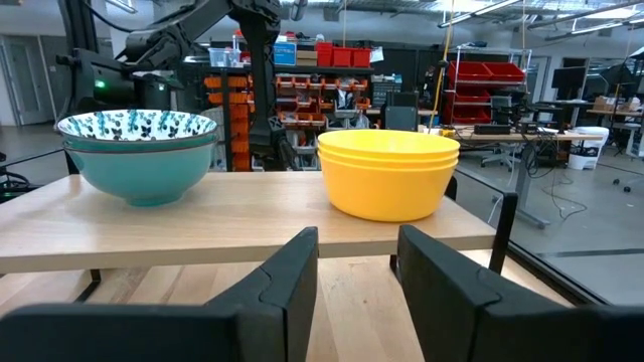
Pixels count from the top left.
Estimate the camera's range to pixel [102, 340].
about 35 millimetres

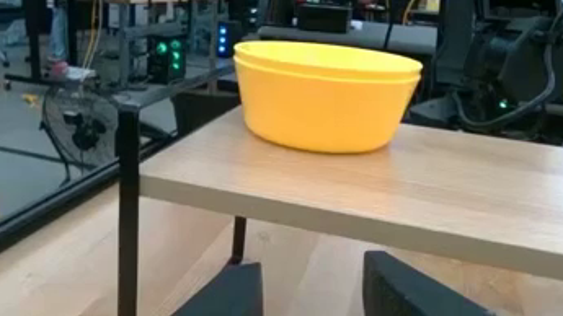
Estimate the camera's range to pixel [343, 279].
about 457 millimetres

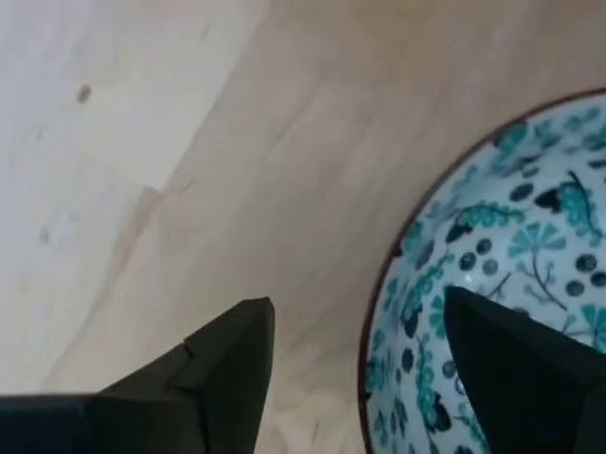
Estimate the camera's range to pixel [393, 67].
about 137 millimetres

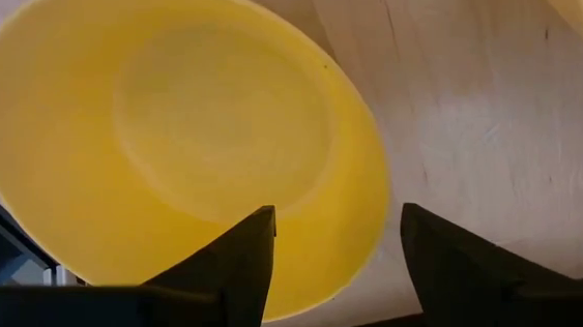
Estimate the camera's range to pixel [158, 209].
about 149 millimetres

